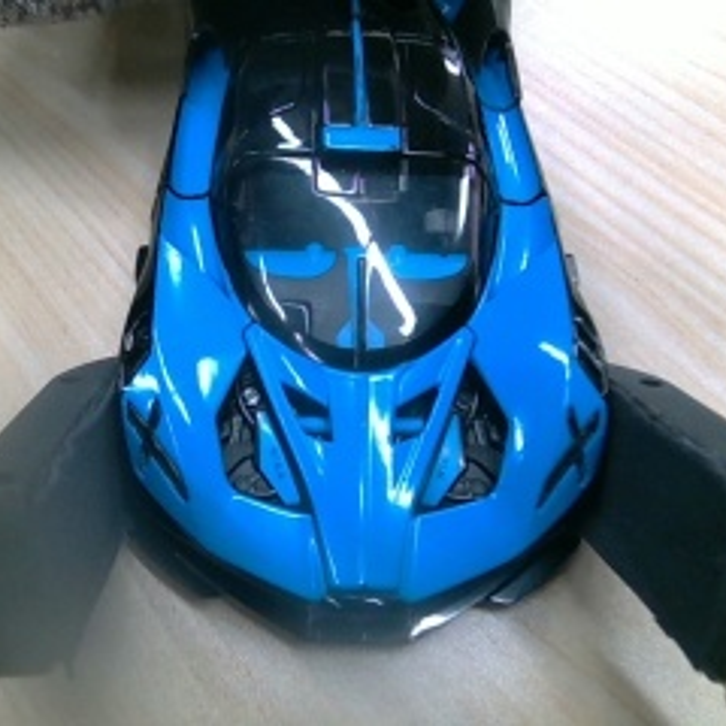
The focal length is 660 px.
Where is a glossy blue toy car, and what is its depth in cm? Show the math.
Location: (361, 364)
Edge pixels: (128, 320), (588, 320)
Apparent size = 588 - 128 = 460 px
Real size ~ 5.8 cm
Depth = focal length * real size / apparent size = 660 * 5.8 / 460 = 8.3 cm
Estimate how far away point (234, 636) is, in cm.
9.5
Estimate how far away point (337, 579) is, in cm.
7.7
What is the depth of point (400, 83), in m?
0.09
